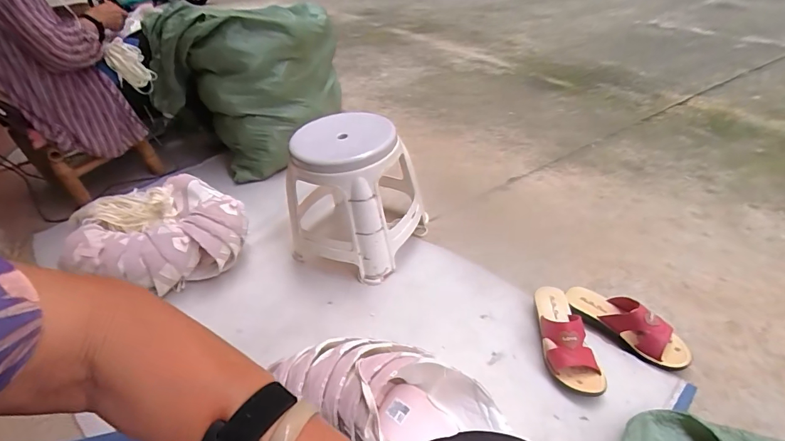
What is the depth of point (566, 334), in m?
0.742
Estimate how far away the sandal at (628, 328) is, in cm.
80.2
